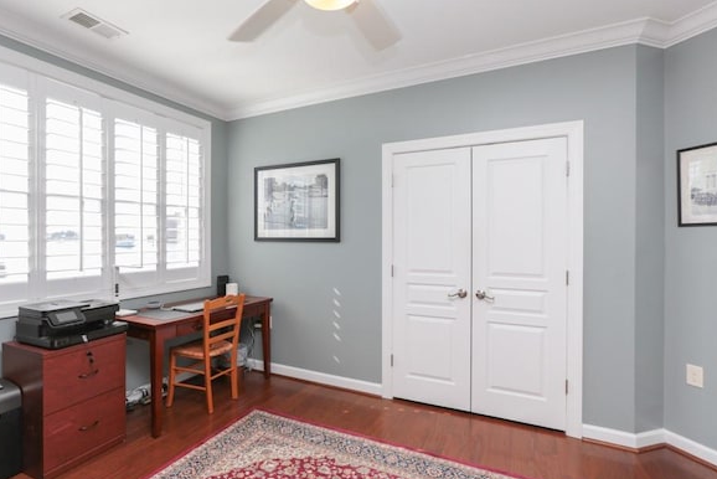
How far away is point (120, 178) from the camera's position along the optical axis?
298 cm

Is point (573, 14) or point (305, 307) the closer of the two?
point (573, 14)

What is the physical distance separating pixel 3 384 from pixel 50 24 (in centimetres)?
219

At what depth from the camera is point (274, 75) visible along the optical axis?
10.4 feet

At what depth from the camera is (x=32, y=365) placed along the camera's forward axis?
6.78ft

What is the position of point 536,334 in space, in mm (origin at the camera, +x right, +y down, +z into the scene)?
(1249, 669, 2766)

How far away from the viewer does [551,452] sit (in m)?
2.46

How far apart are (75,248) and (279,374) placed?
6.72ft

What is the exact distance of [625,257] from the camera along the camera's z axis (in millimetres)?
2533

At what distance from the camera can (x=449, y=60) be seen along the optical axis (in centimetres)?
293

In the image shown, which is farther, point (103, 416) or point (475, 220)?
point (475, 220)

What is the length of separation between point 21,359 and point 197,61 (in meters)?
2.29

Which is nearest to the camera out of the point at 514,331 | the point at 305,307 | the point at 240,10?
the point at 240,10

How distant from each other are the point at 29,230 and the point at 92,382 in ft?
3.47

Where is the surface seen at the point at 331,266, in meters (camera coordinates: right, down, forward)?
(-0.24, 0.24, 3.48)

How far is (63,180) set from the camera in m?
2.60

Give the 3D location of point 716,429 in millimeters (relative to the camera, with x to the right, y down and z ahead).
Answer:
(2094, 1117, 2336)

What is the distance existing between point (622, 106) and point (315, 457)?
293 cm

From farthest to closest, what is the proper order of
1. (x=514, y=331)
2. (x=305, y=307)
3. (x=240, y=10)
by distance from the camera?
(x=305, y=307)
(x=514, y=331)
(x=240, y=10)

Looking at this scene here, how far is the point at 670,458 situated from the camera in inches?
95.4

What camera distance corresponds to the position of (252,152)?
390 cm

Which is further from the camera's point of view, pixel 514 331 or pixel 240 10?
pixel 514 331

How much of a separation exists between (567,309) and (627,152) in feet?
3.55
